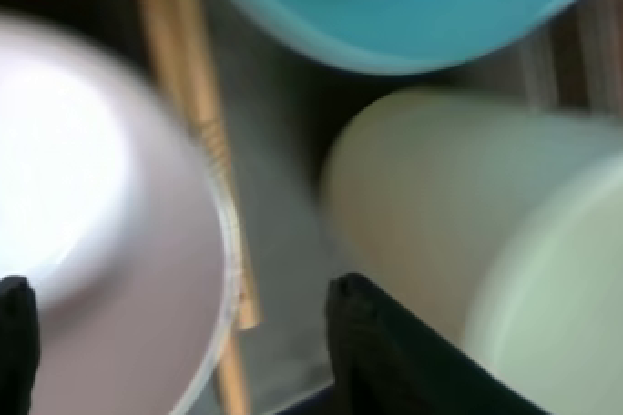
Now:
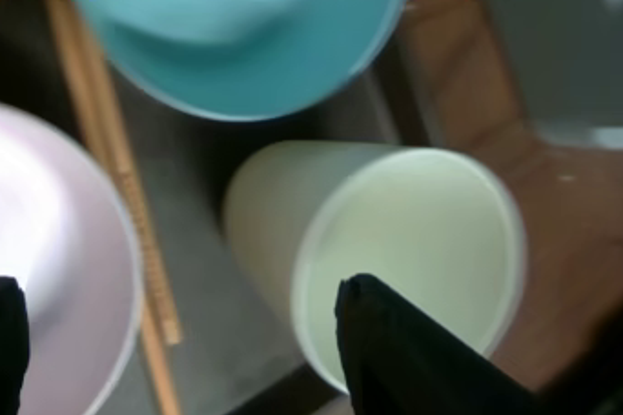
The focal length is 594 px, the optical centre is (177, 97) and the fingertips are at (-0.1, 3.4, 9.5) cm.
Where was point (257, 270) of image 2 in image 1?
[370, 257]
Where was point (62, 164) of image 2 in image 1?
[128, 113]
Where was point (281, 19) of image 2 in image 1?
out of view
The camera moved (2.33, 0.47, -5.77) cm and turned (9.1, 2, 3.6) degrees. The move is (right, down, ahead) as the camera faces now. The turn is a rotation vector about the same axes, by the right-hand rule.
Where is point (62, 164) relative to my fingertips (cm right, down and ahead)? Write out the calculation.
In image 1: (128, 113)
Lens distortion: small
Corrected for the turn = (128, 113) rotated by (-9.1, -2, -3.6) degrees = (110, 213)
Shift in y = 213 - 164 = 49 px
Pixels from centre = 213 - 97 = 116 px
Depth = (focal length * move down - pixels from centre * move ahead) / shift = (594 * 0.47 - 116 * (-5.77)) / 49 = (279.18 - (-669.32)) / 49 = 948.5 / 49 = 19.4 cm
Right of the camera = (x - centre x) * depth / focal length = (62 - 177) * 19.4 / 594 = -3.8 cm
Down from the camera = (y - centre y) * depth / focal length = (164 - 97) * 19.4 / 594 = 2.2 cm
Offset = (right, down, depth) - fingertips = (-3.8, 2.2, 19.4) - (-0.1, 3.4, 9.5) = (-3.7, -1.2, 9.9) cm
Between the fingers? no
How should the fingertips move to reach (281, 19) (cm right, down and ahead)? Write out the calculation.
In image 1: out of view, so can't triangulate
Depth by eye ≈ 23.5 cm
Right of the camera = (x - centre x) * depth / focal length = (281 - 177) * 23.5 / 594 = 4.1 cm
Down from the camera = (y - centre y) * depth / focal length = (19 - 97) * 23.5 / 594 = -3.1 cm
Offset = (right, down, depth) - fingertips = (4.1, -3.1, 23.5) - (-0.1, 3.4, 9.5) = (4.2, -6.5, 14.0) cm
Between the fingers? no
